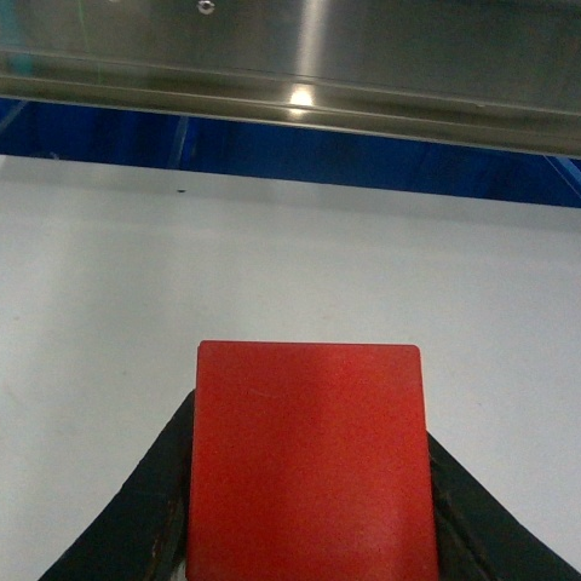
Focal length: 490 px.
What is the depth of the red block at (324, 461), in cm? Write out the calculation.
Actual size ≈ 3.6 cm
Opposite edges: (193, 461), (427, 461)
Size in pixels = 427 − 193 = 234 px
Depth = focal length × actual size ÷ size in pixels = 490 × 3.6 ÷ 234 = 7.5 cm
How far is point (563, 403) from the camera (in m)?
0.338
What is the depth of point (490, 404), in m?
0.330
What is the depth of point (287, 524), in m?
0.069
